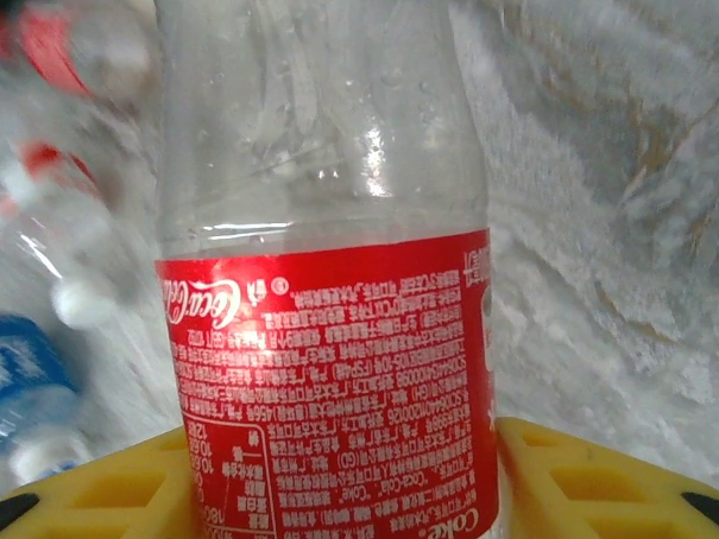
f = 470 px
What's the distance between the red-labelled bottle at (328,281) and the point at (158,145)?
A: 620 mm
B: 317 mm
B
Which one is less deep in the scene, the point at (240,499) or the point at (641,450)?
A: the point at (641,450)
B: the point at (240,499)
B
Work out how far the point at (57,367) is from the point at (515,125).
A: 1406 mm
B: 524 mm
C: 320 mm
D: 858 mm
C
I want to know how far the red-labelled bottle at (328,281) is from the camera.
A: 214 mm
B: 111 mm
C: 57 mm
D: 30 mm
C
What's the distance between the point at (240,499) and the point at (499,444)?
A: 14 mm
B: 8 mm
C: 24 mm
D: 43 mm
D
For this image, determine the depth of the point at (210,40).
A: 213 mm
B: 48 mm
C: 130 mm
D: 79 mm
D
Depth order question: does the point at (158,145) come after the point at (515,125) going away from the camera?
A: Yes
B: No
A
